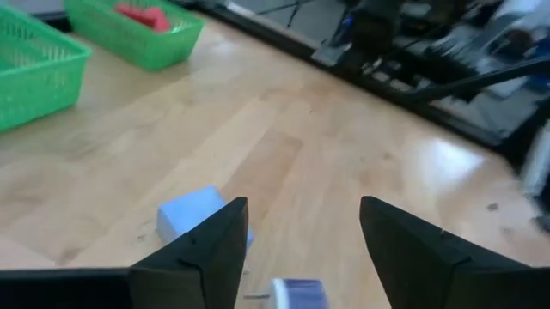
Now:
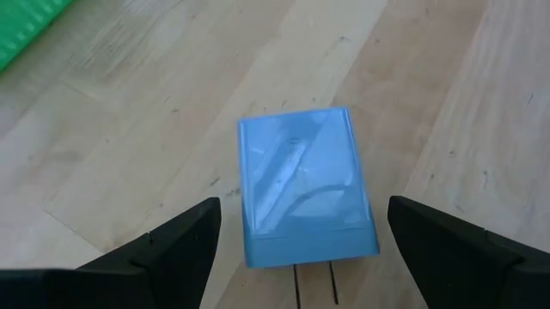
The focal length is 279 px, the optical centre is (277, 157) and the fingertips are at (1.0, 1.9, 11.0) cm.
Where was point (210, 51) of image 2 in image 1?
[151, 156]
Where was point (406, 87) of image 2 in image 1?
[259, 188]
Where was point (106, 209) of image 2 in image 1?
[61, 234]
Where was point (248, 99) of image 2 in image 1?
[171, 184]
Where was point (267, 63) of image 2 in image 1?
[185, 167]
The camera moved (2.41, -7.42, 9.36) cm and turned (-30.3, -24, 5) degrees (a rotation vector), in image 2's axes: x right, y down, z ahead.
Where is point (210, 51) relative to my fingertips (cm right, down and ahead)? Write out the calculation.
In image 1: (151, 156)
Lens distortion: small
Corrected for the turn = (151, 156) rotated by (30.3, 24, -5) degrees = (263, 6)
Shift in x = 263 - 210 = 53 px
Pixels from centre = 263 - 277 = -14 px
Depth = (focal length × move right - pixels from centre × move ahead) / shift = (279 × 2.41 - (-14) × 9.36) / 53 = (672.39 - (-131.04)) / 53 = 803.43 / 53 = 15.2 cm
Right of the camera = (x - centre x) × depth / focal length = (210 - 277) × 15.2 / 279 = -3.7 cm
Down from the camera = (y - centre y) × depth / focal length = (51 - 157) × 15.2 / 279 = -5.8 cm
Offset = (right, down, depth) - fingertips = (-3.7, -5.8, 15.2) - (1.0, 1.9, 11.0) = (-4.7, -7.7, 4.2) cm
Between the fingers? no
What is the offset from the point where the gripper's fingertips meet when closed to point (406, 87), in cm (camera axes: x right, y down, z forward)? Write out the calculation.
In image 1: (259, 188)
Lens distortion: small
Corrected for the turn = (259, 188) rotated by (30.3, 24, -5) degrees = (383, 23)
Shift in y = 23 - 87 = -64 px
Pixels from centre = 23 - 157 = -134 px
Depth = (focal length × move down - pixels from centre × move ahead) / shift = (279 × (-7.42) - (-134) × 9.36) / (-64) = (-2070.18 - (-1254.24)) / (-64) = -815.94 / (-64) = 12.7 cm
Right of the camera = (x - centre x) × depth / focal length = (406 - 277) × 12.7 / 279 = 5.9 cm
Down from the camera = (y - centre y) × depth / focal length = (87 - 157) × 12.7 / 279 = -3.2 cm
Offset = (right, down, depth) - fingertips = (5.9, -3.2, 12.7) - (1.0, 1.9, 11.0) = (4.9, -5.1, 1.7) cm
Between the fingers? no
